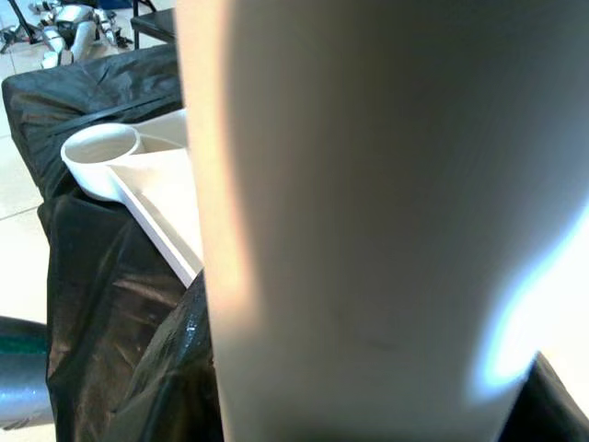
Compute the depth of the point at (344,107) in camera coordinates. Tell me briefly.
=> Maybe 0.041 m.
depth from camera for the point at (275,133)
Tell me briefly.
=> 0.045 m, roughly.
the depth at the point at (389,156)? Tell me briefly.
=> It's 0.043 m away.
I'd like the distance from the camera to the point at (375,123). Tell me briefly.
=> The camera is 0.041 m from the point at (375,123).
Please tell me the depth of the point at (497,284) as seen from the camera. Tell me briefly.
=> Roughly 0.050 m from the viewpoint.
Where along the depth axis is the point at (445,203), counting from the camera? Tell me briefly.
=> The depth is 0.044 m.
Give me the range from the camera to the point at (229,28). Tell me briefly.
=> Its depth is about 0.043 m.
